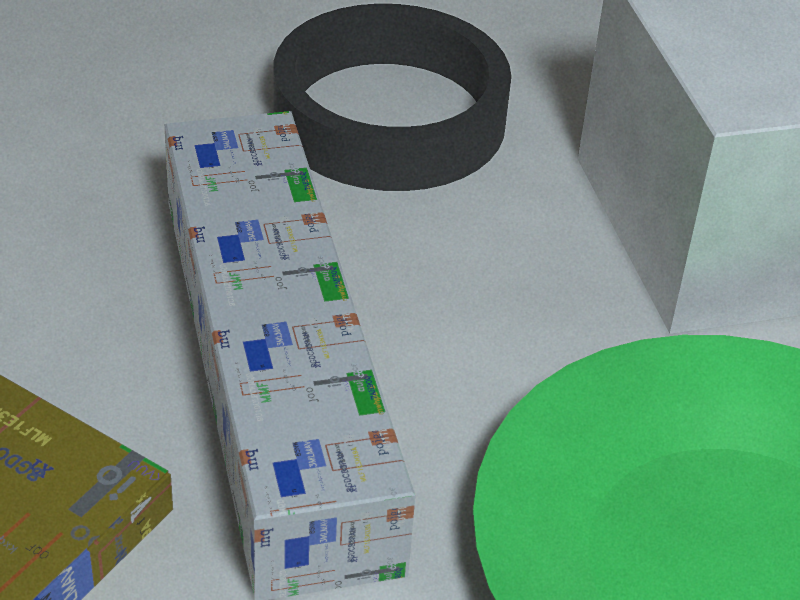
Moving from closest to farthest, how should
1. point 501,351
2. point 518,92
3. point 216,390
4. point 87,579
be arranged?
point 87,579 < point 216,390 < point 501,351 < point 518,92

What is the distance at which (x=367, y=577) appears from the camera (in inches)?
18.78

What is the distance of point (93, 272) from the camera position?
57.4 centimetres

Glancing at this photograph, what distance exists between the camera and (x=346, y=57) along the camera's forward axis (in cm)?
67.0

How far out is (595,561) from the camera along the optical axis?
48.5cm

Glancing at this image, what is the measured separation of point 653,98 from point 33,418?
231 millimetres

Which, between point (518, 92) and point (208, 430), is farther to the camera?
point (518, 92)

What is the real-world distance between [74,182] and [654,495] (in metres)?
0.25

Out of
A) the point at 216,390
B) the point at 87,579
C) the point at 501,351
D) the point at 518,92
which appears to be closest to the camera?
the point at 87,579

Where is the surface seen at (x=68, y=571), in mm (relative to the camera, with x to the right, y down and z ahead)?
(-93, 77, 457)

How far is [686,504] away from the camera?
50.4cm

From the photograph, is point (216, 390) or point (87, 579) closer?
point (87, 579)

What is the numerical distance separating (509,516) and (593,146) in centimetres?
18.7

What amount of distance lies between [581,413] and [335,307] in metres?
0.09

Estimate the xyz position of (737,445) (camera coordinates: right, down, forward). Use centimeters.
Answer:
(10.9, 4.7, 52.2)

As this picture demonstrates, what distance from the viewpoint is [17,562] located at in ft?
1.50

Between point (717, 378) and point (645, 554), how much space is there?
73 millimetres

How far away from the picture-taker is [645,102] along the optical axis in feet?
1.83

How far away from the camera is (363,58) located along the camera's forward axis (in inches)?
26.55

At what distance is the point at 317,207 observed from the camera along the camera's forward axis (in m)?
0.55

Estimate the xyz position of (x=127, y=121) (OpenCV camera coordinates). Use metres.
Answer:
(-0.108, -0.070, 0.640)

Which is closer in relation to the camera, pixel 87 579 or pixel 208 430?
pixel 87 579

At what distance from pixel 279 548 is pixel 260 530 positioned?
0.42 inches
